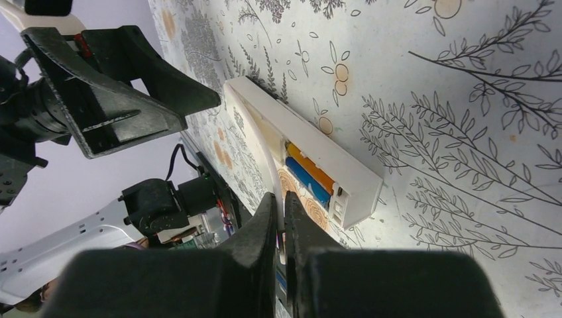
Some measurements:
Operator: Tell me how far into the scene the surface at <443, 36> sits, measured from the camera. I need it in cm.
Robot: 9.5 cm
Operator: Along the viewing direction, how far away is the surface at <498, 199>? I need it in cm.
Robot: 9.8 cm
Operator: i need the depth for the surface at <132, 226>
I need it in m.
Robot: 0.438 m
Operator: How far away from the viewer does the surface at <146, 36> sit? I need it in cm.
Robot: 62.7 cm
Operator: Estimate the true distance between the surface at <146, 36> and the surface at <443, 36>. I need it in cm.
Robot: 68.3 cm
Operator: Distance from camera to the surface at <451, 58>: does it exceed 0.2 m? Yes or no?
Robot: no
